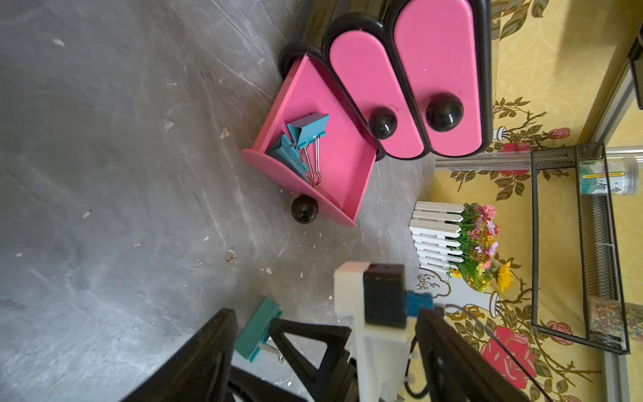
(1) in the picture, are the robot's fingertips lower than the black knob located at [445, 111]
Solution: Yes.
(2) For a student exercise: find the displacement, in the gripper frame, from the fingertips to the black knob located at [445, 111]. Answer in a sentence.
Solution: You'd move 10.5 cm to the right, 6.2 cm up and 13.9 cm forward.
